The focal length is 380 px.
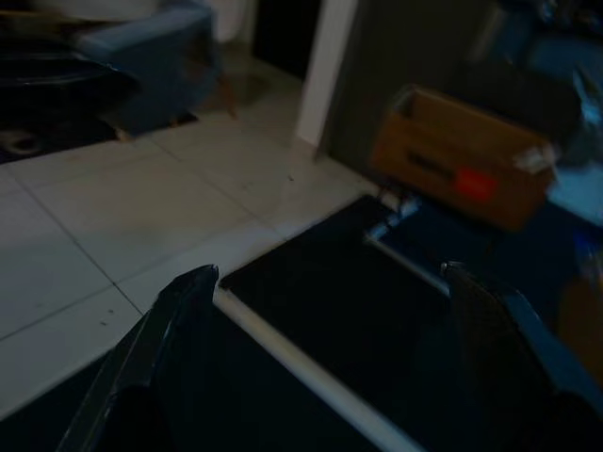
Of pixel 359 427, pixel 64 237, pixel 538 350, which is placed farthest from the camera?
pixel 64 237

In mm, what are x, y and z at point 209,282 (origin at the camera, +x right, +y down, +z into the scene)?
(-26, 17, 106)

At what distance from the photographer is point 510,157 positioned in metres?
1.097

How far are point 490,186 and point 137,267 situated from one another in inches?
37.01

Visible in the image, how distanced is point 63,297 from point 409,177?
92.0 centimetres

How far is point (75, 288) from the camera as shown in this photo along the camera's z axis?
98.0cm

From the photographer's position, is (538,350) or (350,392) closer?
(538,350)

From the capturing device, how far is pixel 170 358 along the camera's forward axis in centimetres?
7.4

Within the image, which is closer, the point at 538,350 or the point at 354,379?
the point at 538,350

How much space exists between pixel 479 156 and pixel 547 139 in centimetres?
31.7

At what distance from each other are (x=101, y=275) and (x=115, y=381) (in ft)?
3.571

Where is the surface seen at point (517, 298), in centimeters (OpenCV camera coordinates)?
(4.7, 1.6, 8.3)

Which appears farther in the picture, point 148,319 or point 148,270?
point 148,270

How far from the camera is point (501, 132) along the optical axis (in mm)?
1081

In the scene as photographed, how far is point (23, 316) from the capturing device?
0.897m

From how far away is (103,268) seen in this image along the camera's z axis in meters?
1.040

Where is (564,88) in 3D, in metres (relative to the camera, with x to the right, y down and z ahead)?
(0.713, -0.363, 1.041)

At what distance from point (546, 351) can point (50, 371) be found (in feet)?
3.252

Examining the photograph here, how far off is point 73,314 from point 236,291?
393 mm

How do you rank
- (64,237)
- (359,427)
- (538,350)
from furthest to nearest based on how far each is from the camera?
(64,237) > (359,427) > (538,350)

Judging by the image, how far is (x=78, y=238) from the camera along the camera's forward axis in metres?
1.111

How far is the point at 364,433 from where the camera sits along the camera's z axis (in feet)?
2.664

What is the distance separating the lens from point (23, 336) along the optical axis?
2.842 feet
